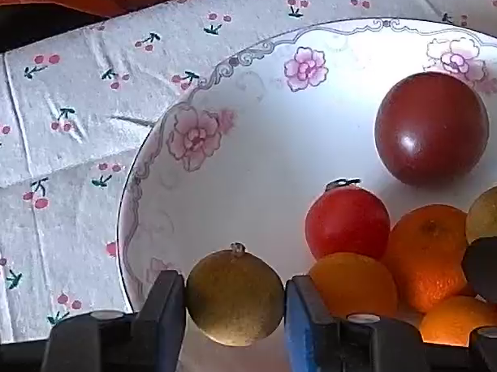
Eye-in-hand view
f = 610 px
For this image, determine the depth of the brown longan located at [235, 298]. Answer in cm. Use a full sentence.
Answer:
The brown longan located at [235, 298] sits 15.1 cm from the camera.
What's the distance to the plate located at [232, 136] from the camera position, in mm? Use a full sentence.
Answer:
The distance from the camera to the plate located at [232, 136] is 237 mm.
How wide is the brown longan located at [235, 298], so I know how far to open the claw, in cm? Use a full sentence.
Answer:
For the brown longan located at [235, 298], the width is 2.7 cm.
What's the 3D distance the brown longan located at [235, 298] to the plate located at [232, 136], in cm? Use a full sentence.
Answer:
The Euclidean distance from the brown longan located at [235, 298] to the plate located at [232, 136] measures 9.6 cm.
